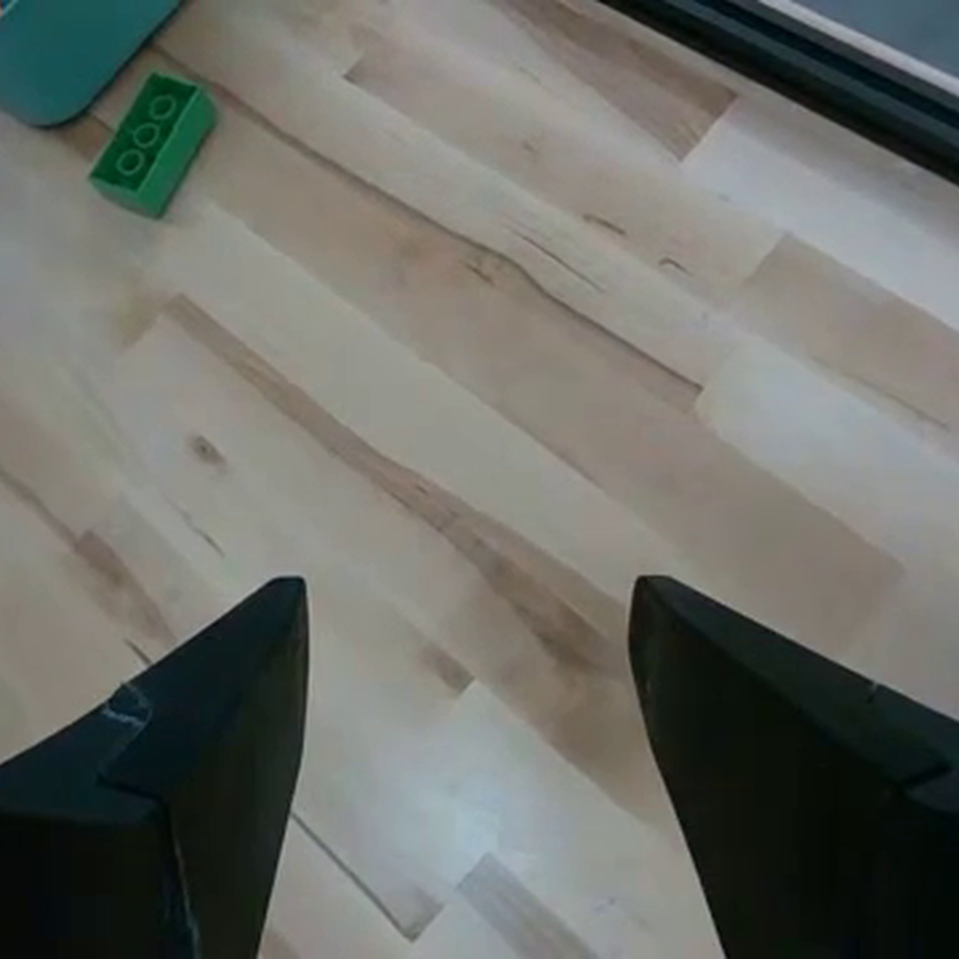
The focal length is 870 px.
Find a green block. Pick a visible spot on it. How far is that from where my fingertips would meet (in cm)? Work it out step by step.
Where the fingertips would meet: at (492, 620), depth ~ 10.9 cm
Green block: at (137, 174), depth ~ 40.8 cm
Forward = object depth - fingertip depth = 40.8 - 10.9 = 29.9 cm
Right of the fingertips ~ -13.9 cm
Down from the fingertips ~ -16.0 cm
Total distance = sqrt(forward**2 + right**2 + down**2) = sqrt(29.9**2 + (-13.9)**2 + (-16.0)**2) = 36.6 cm
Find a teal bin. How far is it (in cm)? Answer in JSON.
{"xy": [54, 49], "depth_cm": 40.9}
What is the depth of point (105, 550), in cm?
38.5
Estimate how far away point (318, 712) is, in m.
0.345
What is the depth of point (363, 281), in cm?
39.2
